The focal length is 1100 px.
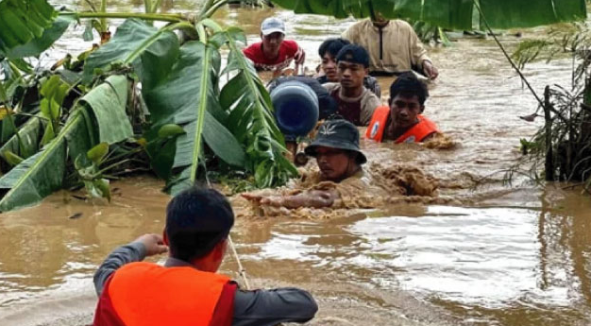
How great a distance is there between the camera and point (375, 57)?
44.3 ft

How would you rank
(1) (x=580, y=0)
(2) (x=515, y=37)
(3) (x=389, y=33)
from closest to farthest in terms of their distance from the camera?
(1) (x=580, y=0)
(3) (x=389, y=33)
(2) (x=515, y=37)

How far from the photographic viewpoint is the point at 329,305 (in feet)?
17.8

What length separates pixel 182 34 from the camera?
900 centimetres

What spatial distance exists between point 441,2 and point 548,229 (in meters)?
1.77

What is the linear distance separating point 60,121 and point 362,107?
325 centimetres

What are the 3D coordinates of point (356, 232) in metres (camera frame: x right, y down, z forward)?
(0.39, 0.44, 6.98)

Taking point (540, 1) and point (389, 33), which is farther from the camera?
point (389, 33)

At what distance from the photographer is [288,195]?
25.0ft

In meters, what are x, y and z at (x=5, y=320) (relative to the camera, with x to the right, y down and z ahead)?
(-1.40, 0.76, 5.30)

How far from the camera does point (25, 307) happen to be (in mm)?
5503

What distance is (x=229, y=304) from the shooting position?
12.6 feet

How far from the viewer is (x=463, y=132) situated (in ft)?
34.6

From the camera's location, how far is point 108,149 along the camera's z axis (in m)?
7.83

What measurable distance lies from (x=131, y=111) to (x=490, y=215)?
3.03 metres

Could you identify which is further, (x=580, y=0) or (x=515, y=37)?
(x=515, y=37)

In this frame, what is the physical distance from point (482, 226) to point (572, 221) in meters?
0.62

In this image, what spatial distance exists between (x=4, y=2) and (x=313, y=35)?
394 inches

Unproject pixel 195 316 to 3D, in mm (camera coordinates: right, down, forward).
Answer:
(-341, 523, 3767)

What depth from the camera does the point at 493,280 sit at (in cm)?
594

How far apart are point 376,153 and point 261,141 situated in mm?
1623

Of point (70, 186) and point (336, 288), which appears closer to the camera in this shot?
point (336, 288)

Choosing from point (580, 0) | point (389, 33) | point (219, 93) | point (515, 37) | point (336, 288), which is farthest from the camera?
point (515, 37)
